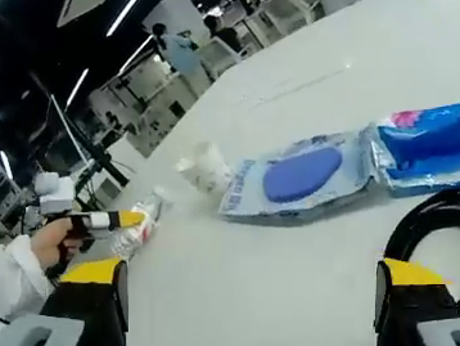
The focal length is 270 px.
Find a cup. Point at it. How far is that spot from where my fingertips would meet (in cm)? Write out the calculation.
Where the fingertips would meet: pixel (269, 252), depth ≈ 12.8 cm
Cup: pixel (203, 169), depth ≈ 35.9 cm
Forward = object depth - fingertip depth = 35.9 - 12.8 = 23.1 cm
Right of the fingertips ≈ -6.9 cm
Down from the fingertips ≈ -1.8 cm
Straight-line distance = √(forward² + right² + down²) = √(23.1² + (-6.9)² + (-1.8)²) = 24.2 cm
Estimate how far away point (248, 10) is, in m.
3.566
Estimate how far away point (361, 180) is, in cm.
23.3
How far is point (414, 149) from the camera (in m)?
0.222
